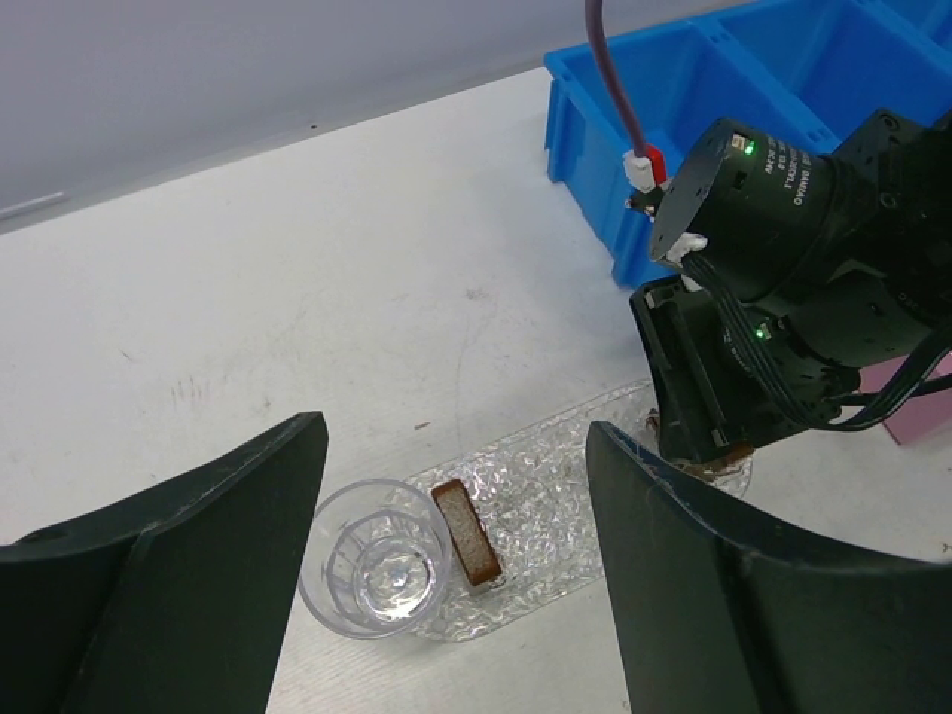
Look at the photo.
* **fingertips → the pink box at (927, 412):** 418 millimetres
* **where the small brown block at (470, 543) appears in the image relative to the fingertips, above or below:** below
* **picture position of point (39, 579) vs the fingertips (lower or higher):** lower
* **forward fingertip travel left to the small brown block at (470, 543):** 46 millimetres
